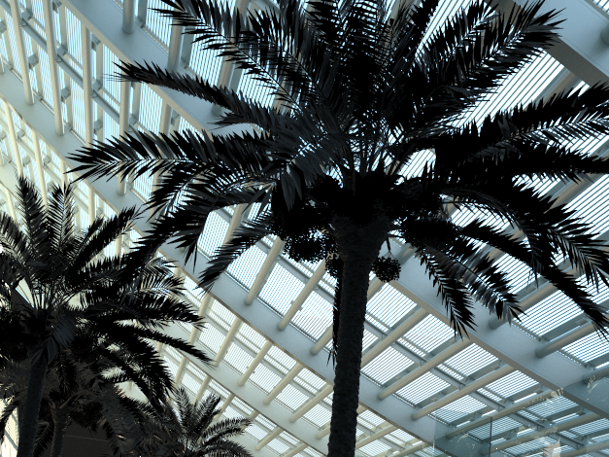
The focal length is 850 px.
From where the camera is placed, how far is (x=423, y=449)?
8.52 m

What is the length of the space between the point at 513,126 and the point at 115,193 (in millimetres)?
14147

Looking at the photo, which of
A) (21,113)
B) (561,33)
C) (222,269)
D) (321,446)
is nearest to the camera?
(561,33)

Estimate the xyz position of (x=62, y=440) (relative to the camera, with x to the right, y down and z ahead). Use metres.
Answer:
(-5.20, 4.47, 17.67)

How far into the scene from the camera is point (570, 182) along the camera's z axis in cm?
1064

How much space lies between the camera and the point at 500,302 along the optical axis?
9680 mm

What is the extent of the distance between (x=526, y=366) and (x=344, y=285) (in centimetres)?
729

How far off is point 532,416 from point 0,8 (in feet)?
52.9

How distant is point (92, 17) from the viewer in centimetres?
1470

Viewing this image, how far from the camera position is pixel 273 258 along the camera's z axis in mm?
17104

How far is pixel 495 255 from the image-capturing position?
12.5m

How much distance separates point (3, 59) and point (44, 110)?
5.18ft

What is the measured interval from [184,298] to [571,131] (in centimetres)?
1602

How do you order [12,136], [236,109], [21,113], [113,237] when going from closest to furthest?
[236,109] < [113,237] < [21,113] < [12,136]

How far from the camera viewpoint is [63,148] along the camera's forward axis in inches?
799

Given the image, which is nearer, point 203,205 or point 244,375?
point 203,205

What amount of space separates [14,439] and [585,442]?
3084 cm

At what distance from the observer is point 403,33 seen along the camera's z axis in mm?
6984

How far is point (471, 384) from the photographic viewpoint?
54.5 feet

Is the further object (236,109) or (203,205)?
(236,109)

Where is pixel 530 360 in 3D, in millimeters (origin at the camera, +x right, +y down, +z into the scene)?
(3830, 2189, 14189)

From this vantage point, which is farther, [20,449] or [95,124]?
[95,124]

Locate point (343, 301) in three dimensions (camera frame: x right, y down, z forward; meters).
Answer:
(0.36, 0.67, 7.85)
